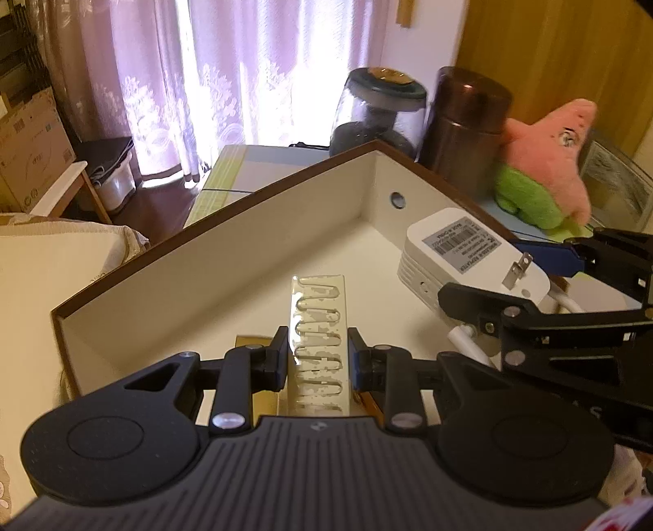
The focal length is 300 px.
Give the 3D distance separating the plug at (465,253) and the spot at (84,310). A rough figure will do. 252 millimeters
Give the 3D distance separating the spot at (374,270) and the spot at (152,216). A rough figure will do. 1439 millimeters
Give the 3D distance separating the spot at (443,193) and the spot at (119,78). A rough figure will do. 1567 millimeters
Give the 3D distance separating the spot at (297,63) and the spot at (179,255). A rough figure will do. 1210 millimeters
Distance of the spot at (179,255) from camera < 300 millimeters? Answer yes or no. yes
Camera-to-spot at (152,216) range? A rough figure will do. 1411 millimeters
